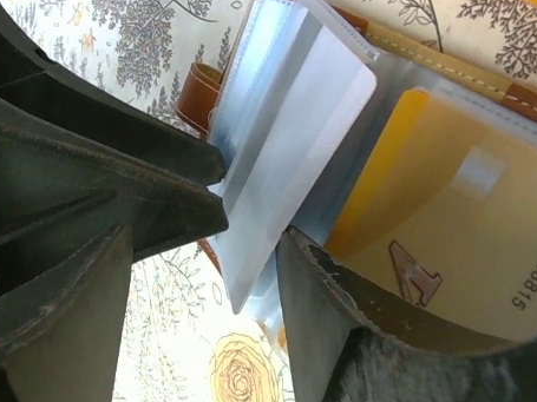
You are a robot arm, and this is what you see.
Which way is the card at (x=480, y=225) from the fingertips, left or right, and how far?
1. 6.2 centimetres right
2. 6.2 centimetres left

1.

From this vantage point, how far off is the card at (x=480, y=225)?
1. 11.2 centimetres
2. 19.3 centimetres
3. 33.3 centimetres
4. 6.5 centimetres

1.

